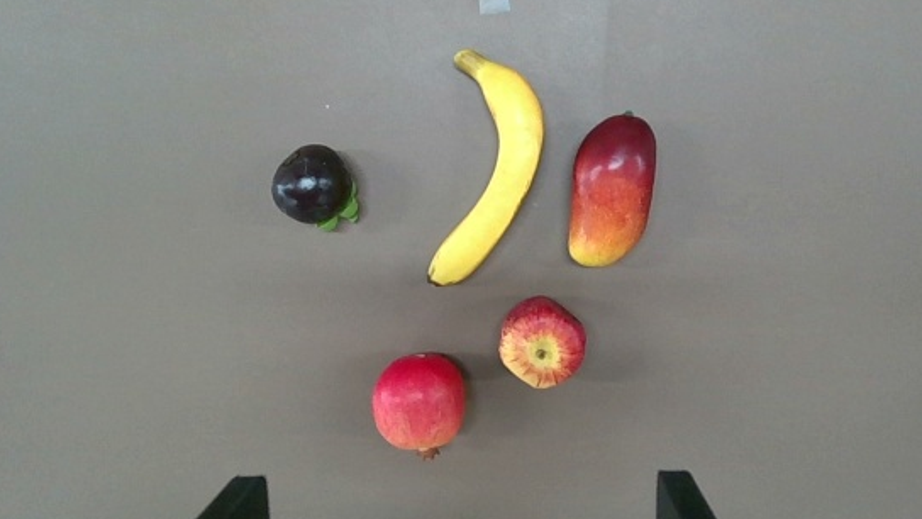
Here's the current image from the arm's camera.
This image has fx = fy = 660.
The end effector points straight at the banana after shifting 0.2 cm right and 8.9 cm up.
The lateral correction needed for the fruits is to the left.
Distance from the claw tips to the apple is estimated at 34.6 cm.
To be level with the banana, the gripper must still advance 36.3 cm.
Only counting the approach direction, the fruits is forward of the fingertip plane by 34.7 cm.
